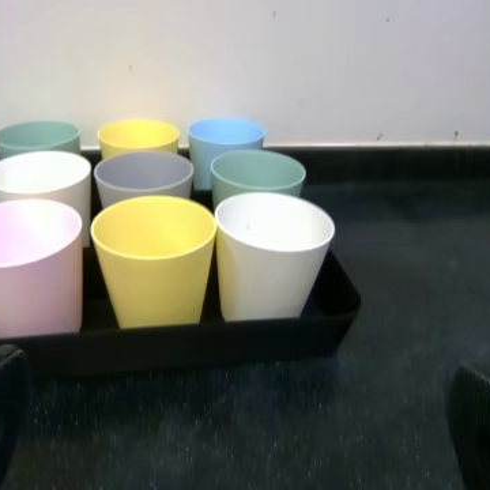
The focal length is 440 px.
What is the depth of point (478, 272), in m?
0.39
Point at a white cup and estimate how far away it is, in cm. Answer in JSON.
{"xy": [266, 232], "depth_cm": 30.4}
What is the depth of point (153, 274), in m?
0.24
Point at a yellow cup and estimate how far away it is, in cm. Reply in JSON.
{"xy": [153, 230], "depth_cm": 30.2}
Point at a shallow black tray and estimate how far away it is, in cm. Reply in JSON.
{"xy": [105, 349], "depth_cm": 26.4}
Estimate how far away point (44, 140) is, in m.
0.41
